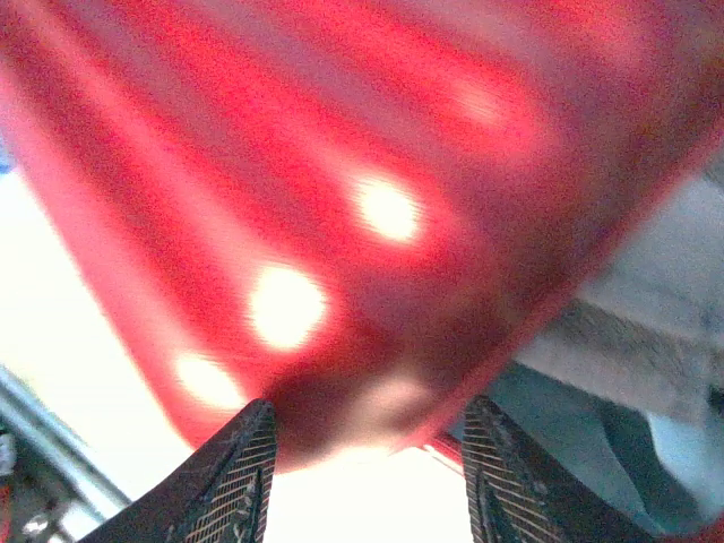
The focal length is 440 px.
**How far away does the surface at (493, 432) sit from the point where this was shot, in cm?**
About 7.5 cm.

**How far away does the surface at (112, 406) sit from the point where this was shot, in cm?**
About 39.7 cm.

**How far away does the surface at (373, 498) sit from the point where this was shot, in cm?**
About 30.7 cm.

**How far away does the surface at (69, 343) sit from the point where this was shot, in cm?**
About 43.6 cm.

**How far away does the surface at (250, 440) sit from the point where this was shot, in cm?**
About 7.8 cm.

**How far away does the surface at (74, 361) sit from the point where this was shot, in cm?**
About 42.7 cm.

